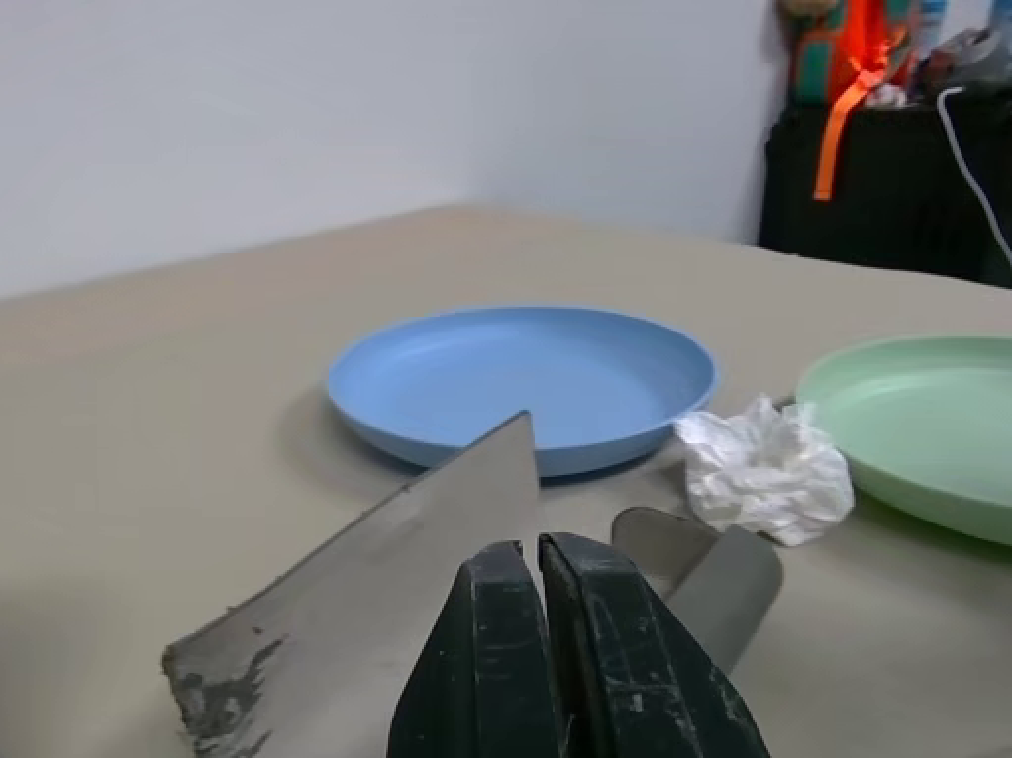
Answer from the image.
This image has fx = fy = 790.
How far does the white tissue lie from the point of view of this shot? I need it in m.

0.265 m

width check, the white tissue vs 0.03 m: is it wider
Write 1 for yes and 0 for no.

1

